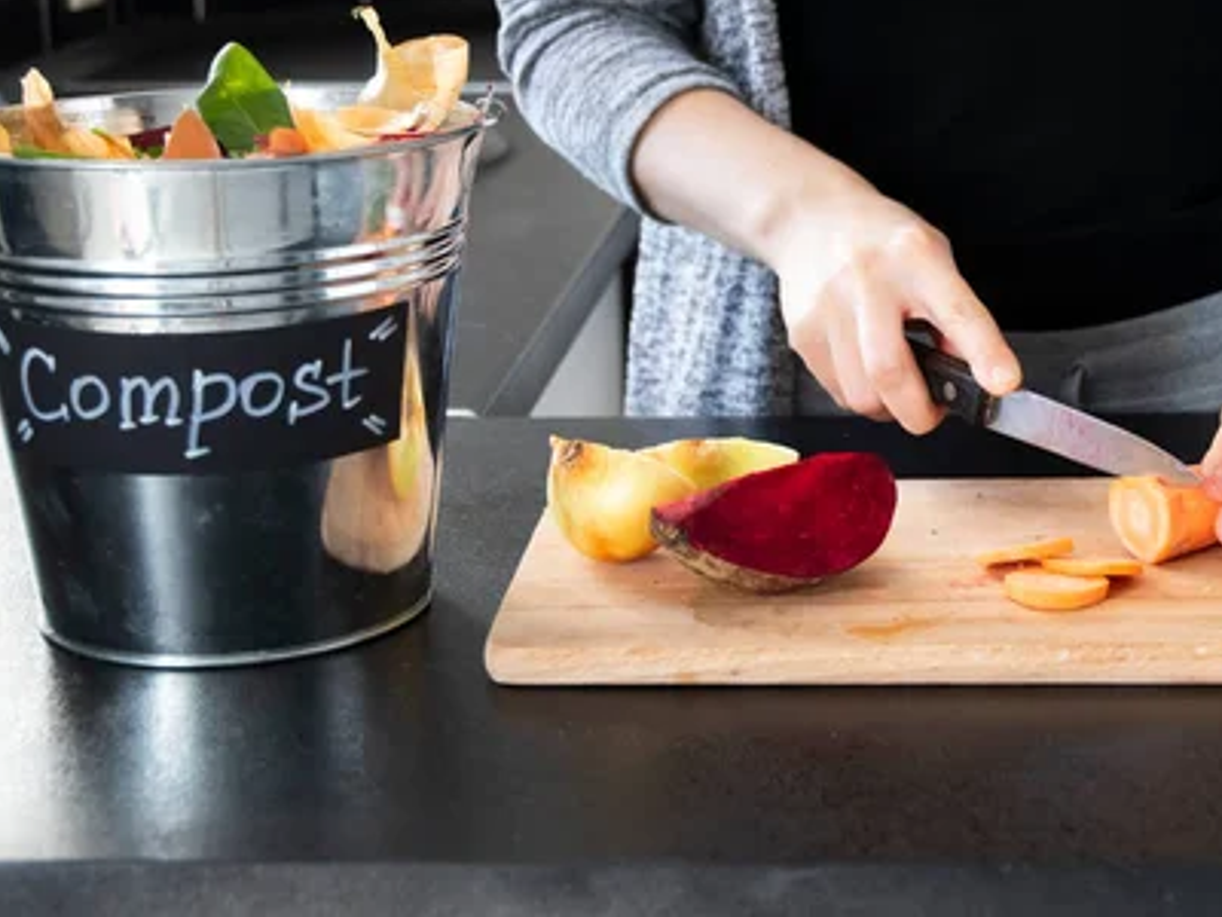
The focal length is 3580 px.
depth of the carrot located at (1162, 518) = 1.4 m
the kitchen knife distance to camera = 1.5 m
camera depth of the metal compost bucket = 1.3 m
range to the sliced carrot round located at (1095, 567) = 1.4 m
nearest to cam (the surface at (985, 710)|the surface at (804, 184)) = The surface at (985, 710)
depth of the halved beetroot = 1.4 m
